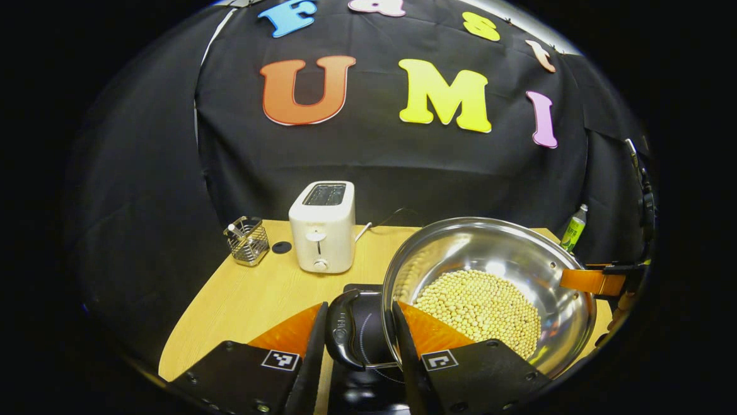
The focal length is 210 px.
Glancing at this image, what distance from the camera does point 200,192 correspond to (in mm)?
511

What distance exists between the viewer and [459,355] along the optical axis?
5.8cm

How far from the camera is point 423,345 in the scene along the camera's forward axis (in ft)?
0.25

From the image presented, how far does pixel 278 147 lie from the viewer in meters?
0.56

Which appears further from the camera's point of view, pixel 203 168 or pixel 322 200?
pixel 203 168

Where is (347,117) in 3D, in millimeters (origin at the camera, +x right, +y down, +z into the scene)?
(-63, -310, 555)

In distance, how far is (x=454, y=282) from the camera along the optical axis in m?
0.21

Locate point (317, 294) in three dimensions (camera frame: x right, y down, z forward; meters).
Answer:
(-0.095, 0.183, 0.332)

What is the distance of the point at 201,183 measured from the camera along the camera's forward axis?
0.51 meters

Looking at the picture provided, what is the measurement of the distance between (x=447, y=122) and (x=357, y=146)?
1.020ft

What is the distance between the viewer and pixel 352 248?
1.390 ft

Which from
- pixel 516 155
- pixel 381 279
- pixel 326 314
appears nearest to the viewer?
pixel 326 314

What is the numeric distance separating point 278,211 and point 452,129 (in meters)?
0.66

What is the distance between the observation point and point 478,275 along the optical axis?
0.22 meters

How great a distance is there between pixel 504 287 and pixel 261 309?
1.268 ft

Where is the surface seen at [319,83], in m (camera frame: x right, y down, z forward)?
(-0.150, -0.442, 0.504)

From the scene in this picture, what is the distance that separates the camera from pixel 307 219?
341 mm

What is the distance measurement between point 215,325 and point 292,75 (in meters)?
0.76

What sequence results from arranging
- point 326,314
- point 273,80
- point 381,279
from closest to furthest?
point 326,314 → point 381,279 → point 273,80

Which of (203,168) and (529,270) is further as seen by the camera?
(203,168)

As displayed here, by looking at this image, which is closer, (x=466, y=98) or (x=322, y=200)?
(x=322, y=200)

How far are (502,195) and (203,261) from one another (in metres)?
1.14

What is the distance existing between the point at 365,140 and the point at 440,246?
1.536ft
